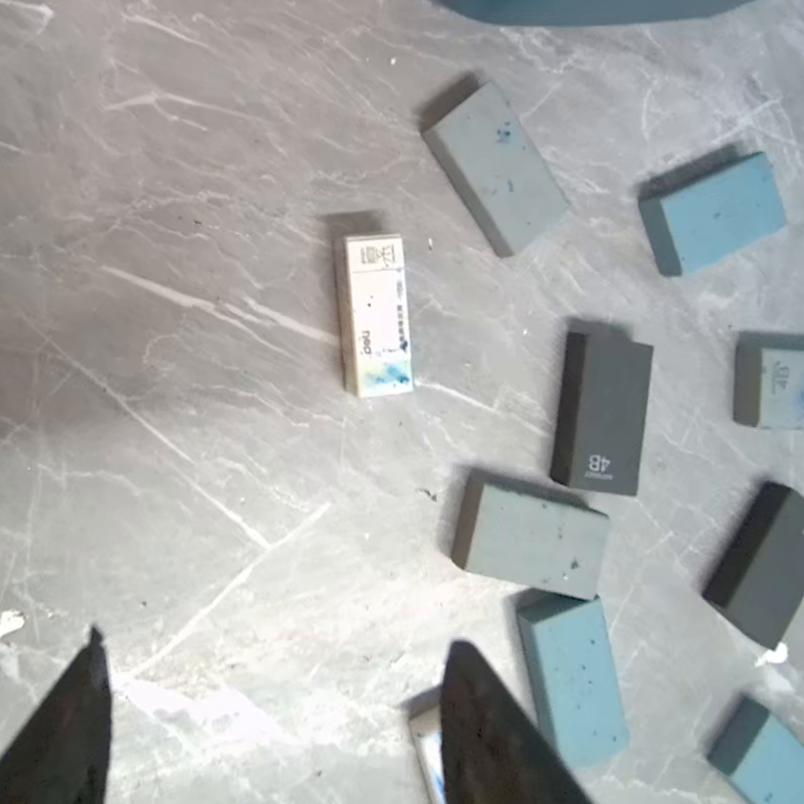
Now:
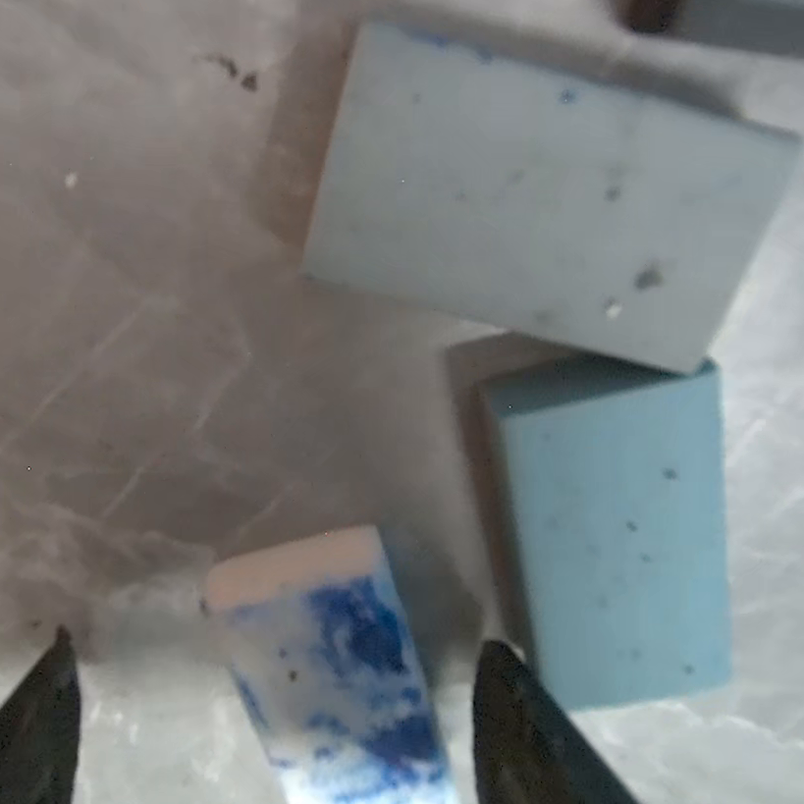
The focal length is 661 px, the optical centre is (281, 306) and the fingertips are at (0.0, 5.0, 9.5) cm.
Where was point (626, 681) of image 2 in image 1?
[593, 749]
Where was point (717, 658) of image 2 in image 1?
[623, 731]
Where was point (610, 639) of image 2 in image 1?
[583, 726]
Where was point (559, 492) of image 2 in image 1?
[556, 654]
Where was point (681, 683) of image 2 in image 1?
[613, 747]
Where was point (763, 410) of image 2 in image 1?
[615, 615]
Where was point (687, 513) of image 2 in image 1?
[601, 659]
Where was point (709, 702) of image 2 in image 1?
[625, 767]
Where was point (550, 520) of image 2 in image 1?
[555, 668]
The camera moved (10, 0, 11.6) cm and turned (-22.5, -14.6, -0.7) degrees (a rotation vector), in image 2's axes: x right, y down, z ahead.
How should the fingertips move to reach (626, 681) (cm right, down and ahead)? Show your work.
In image 1: (593, 749)
Lens distortion: small, but non-square pixels can throw off triangulation
Depth by eye: about 8.7 cm
Right of the camera: about 4.6 cm
Down from the camera: about 4.7 cm
Offset = (right, down, depth) - fingertips = (4.6, 4.7, 8.7) - (0.0, 5.0, 9.5) = (4.6, -0.3, -0.8) cm
Would closing now pinch that exact spot? maybe
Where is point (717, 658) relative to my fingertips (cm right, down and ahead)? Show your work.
In image 1: (623, 731)
Lens distortion: small, but non-square pixels can throw off triangulation
Depth by eye: about 8.5 cm
Right of the camera: about 5.6 cm
Down from the camera: about 4.3 cm
Offset = (right, down, depth) - fingertips = (5.6, 4.3, 8.5) - (0.0, 5.0, 9.5) = (5.6, -0.7, -1.0) cm
Would closing now pinch that exact spot? no
